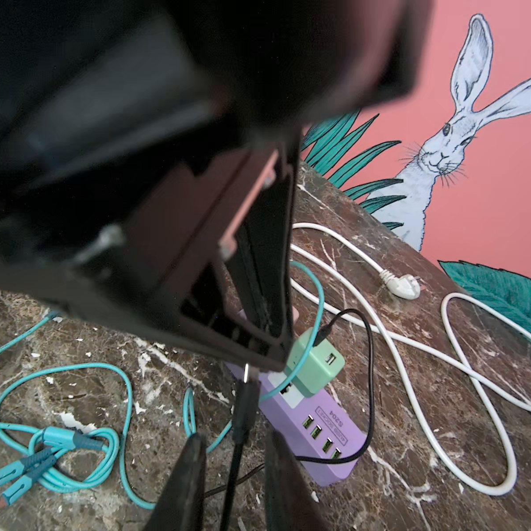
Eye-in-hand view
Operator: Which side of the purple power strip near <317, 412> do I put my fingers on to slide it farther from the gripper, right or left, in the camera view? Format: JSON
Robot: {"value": "left"}
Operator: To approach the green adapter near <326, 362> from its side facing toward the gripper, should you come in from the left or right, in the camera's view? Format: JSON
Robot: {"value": "left"}
